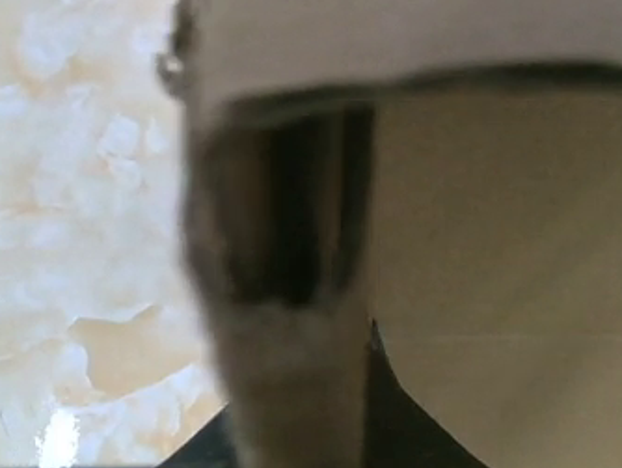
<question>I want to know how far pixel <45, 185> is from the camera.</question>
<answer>26.5 cm</answer>
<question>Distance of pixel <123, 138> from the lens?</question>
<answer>26.9 cm</answer>
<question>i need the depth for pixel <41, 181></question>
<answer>26.6 cm</answer>
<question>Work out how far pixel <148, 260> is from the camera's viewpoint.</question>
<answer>25.4 cm</answer>
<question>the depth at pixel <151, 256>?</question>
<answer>25.4 cm</answer>
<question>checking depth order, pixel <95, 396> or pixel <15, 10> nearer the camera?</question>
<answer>pixel <95, 396></answer>
